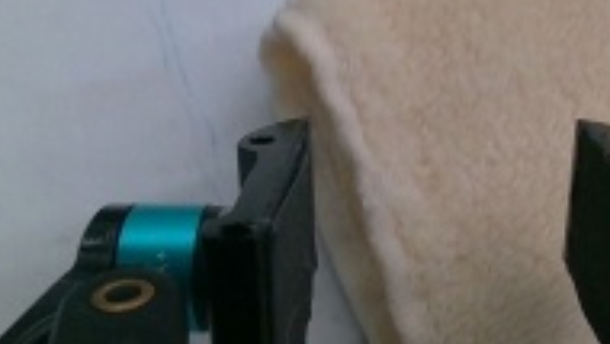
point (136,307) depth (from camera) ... 7 centimeters
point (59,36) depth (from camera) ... 15 centimeters
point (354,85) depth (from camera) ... 13 centimeters
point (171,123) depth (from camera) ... 14 centimeters
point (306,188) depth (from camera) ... 9 centimeters
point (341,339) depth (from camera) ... 12 centimeters
